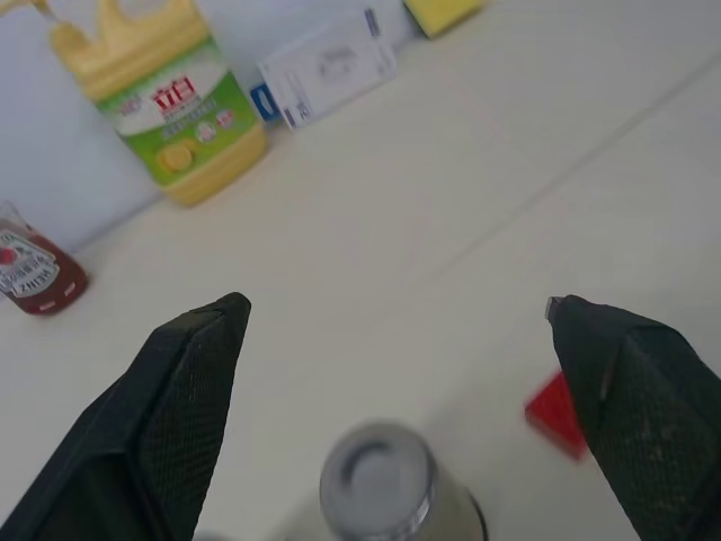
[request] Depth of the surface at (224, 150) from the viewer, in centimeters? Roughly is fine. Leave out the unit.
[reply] 54
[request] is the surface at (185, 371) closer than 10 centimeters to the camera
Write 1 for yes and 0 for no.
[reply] 1
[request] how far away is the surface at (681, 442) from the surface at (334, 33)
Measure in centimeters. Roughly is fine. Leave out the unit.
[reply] 59
